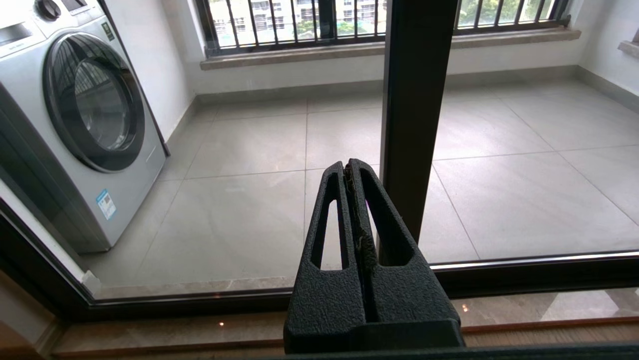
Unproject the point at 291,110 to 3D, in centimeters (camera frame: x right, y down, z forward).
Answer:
(-16.1, -39.9, 177.6)

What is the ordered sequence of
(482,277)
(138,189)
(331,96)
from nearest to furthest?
(482,277)
(138,189)
(331,96)

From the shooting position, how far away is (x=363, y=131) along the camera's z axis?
1614mm

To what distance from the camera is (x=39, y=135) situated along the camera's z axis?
84.5cm

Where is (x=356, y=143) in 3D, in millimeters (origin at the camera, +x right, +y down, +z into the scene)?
(171, -186, 1551)

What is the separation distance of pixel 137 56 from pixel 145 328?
1095mm

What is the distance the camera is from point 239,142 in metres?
1.587

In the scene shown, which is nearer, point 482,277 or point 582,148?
point 482,277

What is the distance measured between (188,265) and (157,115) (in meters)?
0.795

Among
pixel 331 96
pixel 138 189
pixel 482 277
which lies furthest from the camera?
pixel 331 96

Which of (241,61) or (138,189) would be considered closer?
(138,189)

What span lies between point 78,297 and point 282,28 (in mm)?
1729

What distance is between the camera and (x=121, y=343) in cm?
89.3

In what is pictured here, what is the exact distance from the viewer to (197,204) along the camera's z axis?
1303mm

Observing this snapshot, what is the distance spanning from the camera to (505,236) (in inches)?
43.63

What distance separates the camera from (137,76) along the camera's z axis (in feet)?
4.366

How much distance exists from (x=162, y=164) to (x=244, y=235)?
60.1cm

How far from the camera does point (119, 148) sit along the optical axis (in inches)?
45.35

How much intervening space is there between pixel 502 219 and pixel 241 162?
1104 mm

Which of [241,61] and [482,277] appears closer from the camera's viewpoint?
[482,277]

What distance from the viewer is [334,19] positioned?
6.279 feet

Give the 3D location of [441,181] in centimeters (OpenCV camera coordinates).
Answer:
(50.2, -0.2, 133.0)

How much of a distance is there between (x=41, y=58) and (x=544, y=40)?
2355 millimetres
